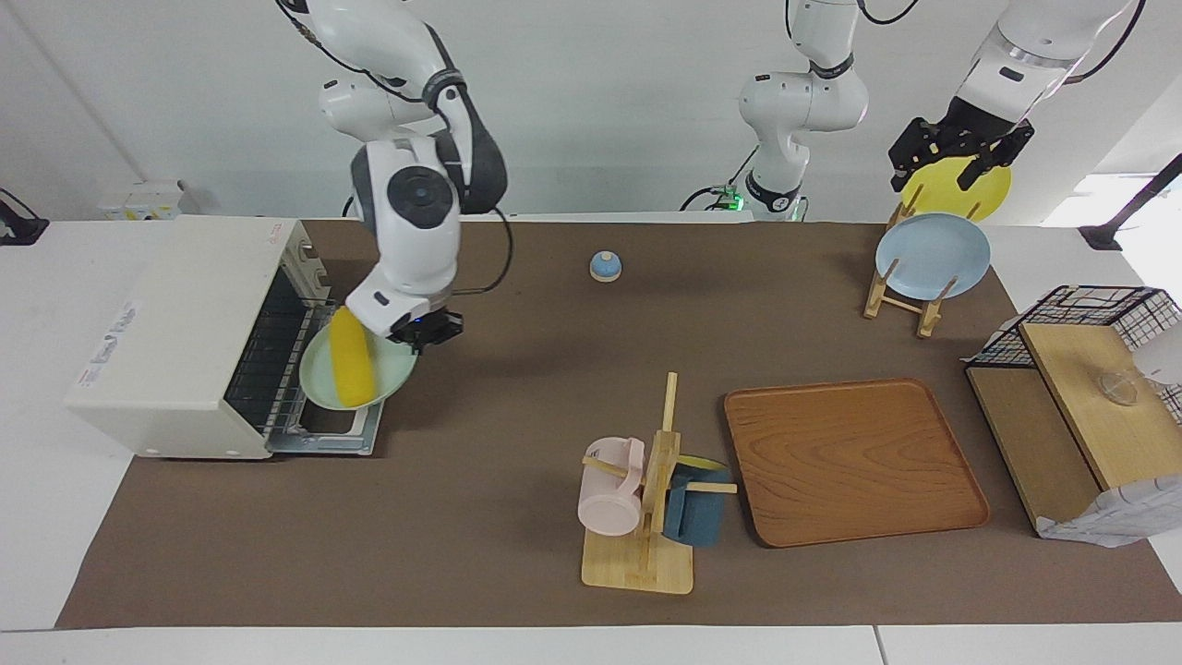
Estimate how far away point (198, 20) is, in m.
1.457
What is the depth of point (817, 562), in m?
0.840
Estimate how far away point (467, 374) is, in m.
1.017
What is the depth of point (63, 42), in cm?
147.8
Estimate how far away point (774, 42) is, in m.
1.562
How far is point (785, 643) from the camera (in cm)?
77.4
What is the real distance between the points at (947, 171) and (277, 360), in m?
1.302
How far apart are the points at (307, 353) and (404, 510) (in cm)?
33.6
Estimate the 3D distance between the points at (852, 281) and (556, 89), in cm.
100.9
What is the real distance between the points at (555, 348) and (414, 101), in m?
0.553
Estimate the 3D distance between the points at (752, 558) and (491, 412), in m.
0.473
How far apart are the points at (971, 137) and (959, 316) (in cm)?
55.8
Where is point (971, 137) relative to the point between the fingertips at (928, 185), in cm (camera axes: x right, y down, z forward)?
0.1, -3.5, -8.4
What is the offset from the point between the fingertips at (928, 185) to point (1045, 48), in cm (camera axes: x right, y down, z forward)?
-1.3, -7.6, -20.9
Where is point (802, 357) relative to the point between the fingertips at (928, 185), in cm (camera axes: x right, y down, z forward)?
-5.5, 24.1, 29.6
